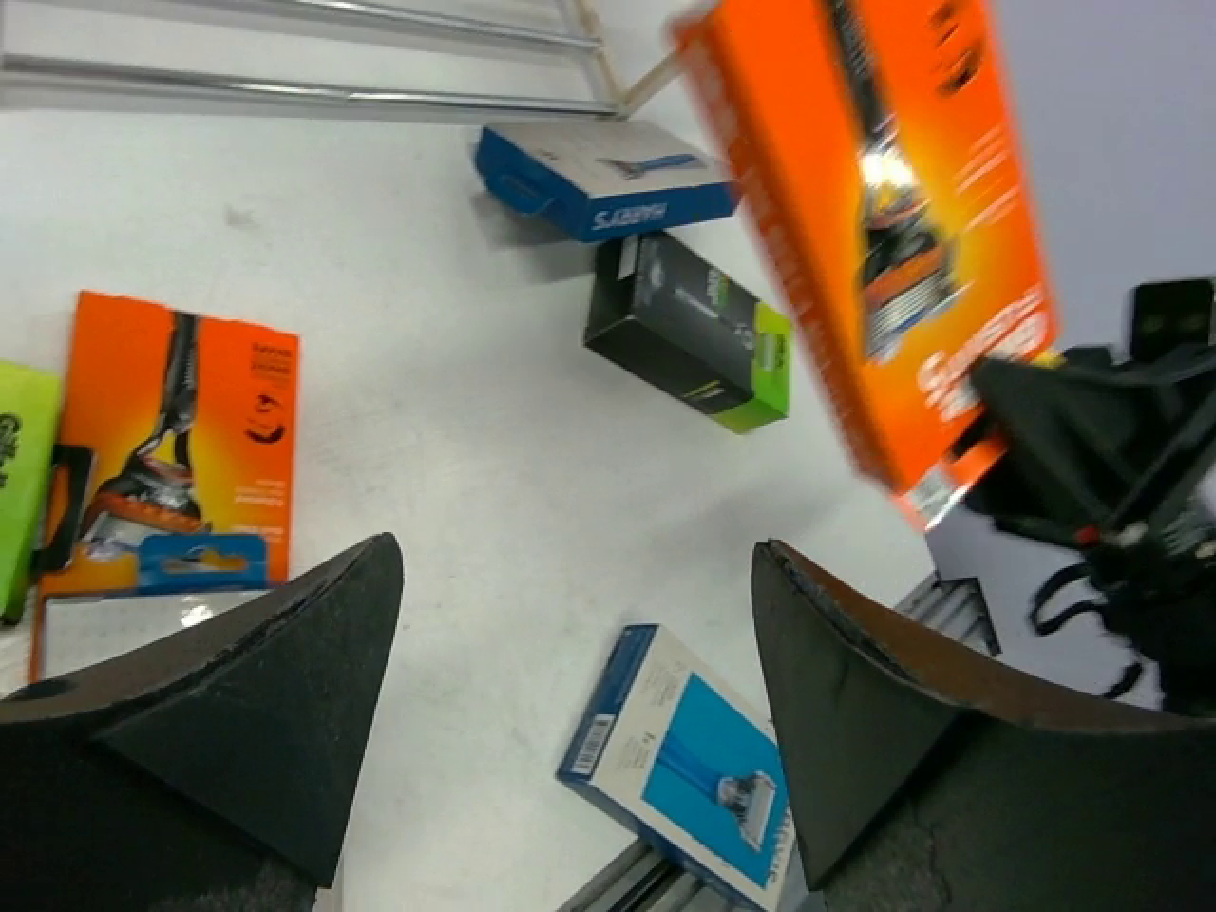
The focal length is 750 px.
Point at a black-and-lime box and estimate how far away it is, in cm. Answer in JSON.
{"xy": [673, 318], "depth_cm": 55.7}
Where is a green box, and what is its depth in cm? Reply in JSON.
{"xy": [31, 394], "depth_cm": 29.0}
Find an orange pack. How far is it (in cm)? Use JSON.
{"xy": [859, 114], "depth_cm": 21.7}
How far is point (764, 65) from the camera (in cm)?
19.8
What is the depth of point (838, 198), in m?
0.222
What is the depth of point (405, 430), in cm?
45.3
